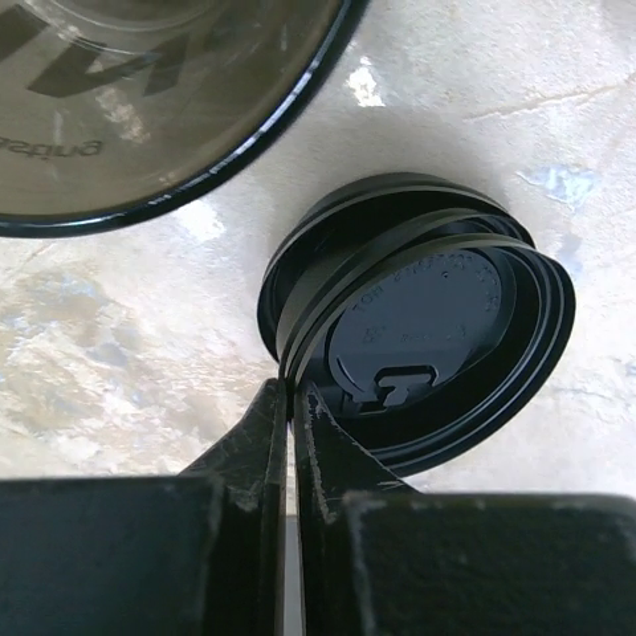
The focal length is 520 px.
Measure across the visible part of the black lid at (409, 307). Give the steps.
Real size ≈ 9.8 cm
Edges: (306, 215), (521, 406)
Apparent size = √((521 - 306)² + (406 - 215)²) = 288 px
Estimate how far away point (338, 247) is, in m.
0.15
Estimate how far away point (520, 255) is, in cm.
14.9
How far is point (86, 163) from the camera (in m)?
0.08
